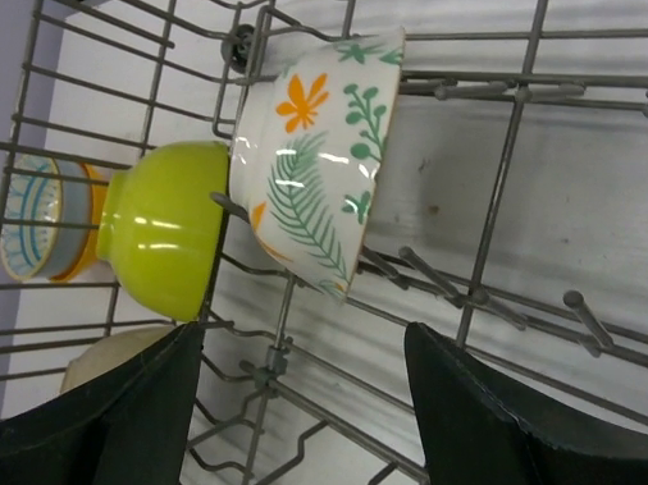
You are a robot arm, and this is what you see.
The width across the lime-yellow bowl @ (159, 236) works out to 2.5 inches.
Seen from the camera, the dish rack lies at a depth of 7.8 inches.
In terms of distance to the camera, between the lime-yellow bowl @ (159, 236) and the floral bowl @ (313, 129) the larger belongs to the lime-yellow bowl.
